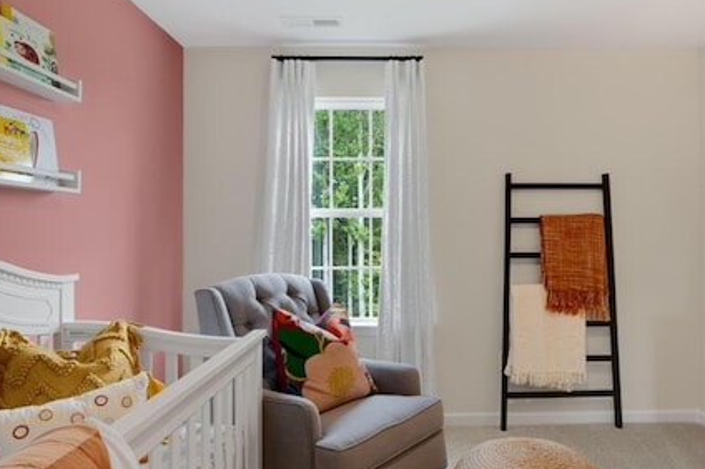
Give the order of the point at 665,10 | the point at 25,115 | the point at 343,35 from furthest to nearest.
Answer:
the point at 343,35, the point at 665,10, the point at 25,115

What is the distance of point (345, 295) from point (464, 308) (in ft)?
2.49

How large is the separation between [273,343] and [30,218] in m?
1.01

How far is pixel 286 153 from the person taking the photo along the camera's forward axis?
3.17m

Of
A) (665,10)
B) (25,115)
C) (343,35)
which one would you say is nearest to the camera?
(25,115)

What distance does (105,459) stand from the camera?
872 millimetres

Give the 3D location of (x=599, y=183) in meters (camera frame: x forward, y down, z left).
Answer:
(3.09, -0.31, -1.52)

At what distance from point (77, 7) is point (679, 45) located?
3.23m

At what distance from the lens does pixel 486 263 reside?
3146 millimetres

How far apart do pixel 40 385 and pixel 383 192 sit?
2.11 meters

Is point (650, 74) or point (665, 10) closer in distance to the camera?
point (665, 10)

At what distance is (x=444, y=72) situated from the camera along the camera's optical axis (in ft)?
10.5

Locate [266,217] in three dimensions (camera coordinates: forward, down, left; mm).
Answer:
(3173, -99, 495)

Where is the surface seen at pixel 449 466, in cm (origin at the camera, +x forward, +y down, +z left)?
(255, 116, -49)

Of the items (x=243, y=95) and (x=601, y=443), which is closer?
(x=601, y=443)

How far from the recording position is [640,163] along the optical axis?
3096mm

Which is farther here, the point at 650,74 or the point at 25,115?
the point at 650,74

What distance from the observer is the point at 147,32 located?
2.93 m

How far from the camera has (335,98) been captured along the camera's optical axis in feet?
10.8

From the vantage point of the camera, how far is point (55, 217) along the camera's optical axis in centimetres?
222

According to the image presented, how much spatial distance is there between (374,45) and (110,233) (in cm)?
182

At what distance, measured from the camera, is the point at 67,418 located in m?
1.39

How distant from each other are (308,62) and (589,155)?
1.80 metres
